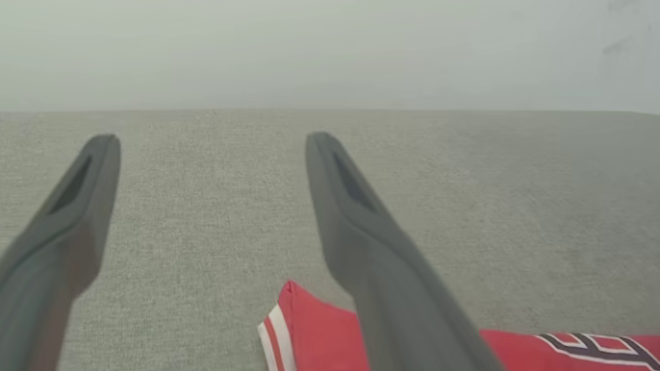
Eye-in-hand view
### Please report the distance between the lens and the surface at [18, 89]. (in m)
around 0.577 m

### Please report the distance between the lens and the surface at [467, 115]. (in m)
around 0.560 m

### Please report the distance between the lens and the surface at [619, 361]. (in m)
around 0.303 m

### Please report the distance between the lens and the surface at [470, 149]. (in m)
around 0.483 m

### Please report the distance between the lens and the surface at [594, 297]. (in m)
around 0.345 m

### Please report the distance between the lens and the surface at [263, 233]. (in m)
around 0.330 m

